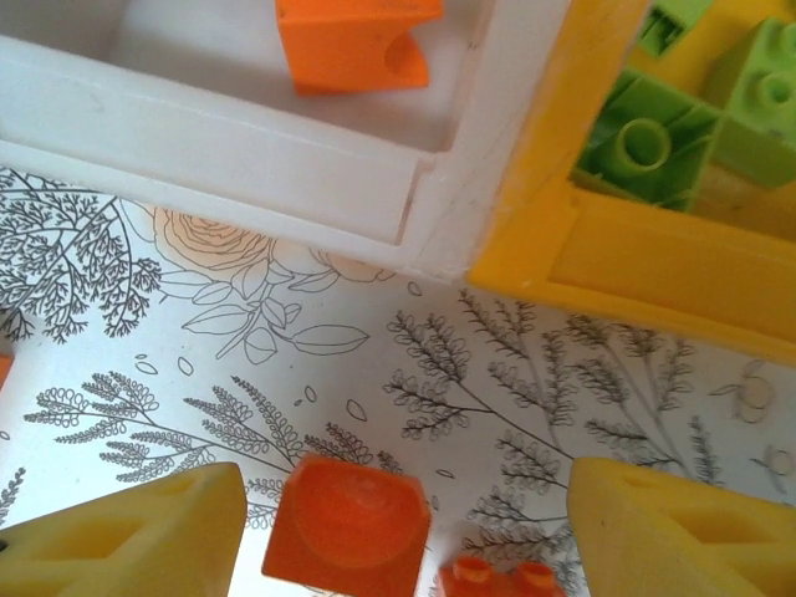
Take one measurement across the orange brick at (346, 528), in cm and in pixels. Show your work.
Real span ≈ 3.3 cm
Edges: (277, 512), (425, 547)
Span in pixels = sqrt((425 - 277)^2 + (547 - 512)^2) = 152 px
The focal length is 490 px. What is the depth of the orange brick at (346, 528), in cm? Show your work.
Distance from the camera = focal length * real span / span in pixels = 490 * 3.3 / 152 = 10.6 cm
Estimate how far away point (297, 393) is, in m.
0.131
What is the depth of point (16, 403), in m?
0.127
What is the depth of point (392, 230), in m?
0.103
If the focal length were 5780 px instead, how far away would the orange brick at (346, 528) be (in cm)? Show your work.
Distance from the camera = focal length * real span / span in pixels = 5780 * 3.3 / 152 = 125.5 cm
